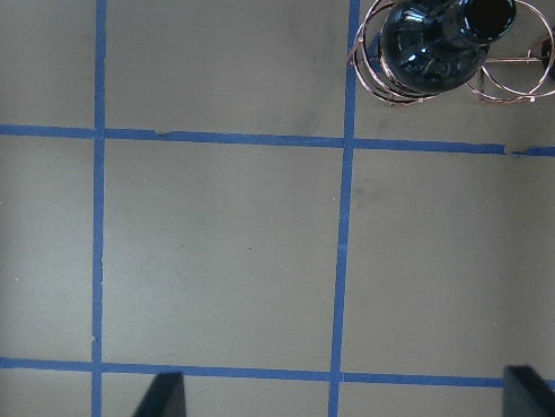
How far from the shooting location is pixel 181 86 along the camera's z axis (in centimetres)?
50.9

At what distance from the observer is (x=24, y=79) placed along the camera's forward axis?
51.6 cm

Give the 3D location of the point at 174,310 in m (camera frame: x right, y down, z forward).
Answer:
(-0.105, 0.103, 0.542)

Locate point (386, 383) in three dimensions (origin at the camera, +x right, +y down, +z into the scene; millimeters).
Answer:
(113, 180, 541)

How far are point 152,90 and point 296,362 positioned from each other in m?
0.308

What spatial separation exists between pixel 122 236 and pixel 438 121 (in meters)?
0.334

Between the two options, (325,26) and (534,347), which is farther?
(534,347)

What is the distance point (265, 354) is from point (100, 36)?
0.355 metres

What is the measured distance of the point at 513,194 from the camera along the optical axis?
1.664 feet

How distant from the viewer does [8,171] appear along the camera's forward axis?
1.739 ft

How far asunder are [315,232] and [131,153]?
0.198 metres

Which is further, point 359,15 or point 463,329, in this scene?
point 463,329

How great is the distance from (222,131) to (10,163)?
21.3 centimetres

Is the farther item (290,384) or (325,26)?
(290,384)

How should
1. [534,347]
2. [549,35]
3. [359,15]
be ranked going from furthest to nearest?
[534,347], [359,15], [549,35]

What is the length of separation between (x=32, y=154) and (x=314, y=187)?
281 mm

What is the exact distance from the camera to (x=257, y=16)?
0.496 metres

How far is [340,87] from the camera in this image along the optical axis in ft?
1.645

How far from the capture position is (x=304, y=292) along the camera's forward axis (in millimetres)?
532

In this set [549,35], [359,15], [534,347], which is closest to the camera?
[549,35]

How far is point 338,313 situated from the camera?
53.4cm

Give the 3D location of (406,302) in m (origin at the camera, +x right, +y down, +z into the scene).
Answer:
(0.131, 0.095, 0.528)

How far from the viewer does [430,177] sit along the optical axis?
0.509 metres
